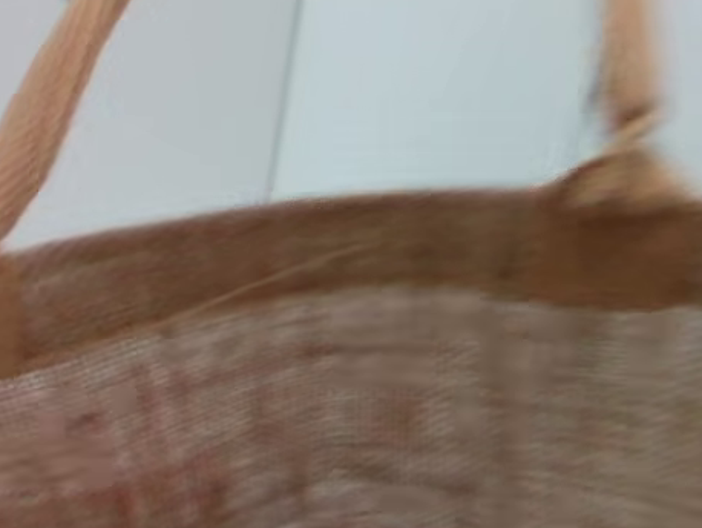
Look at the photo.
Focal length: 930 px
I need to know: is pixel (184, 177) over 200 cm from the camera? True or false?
false
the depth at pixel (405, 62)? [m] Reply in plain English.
The camera is separated from pixel (405, 62) by 0.808 m.
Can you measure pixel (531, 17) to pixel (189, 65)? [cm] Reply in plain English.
The direct distance between pixel (531, 17) and pixel (189, 65) works out to 39.8 cm.
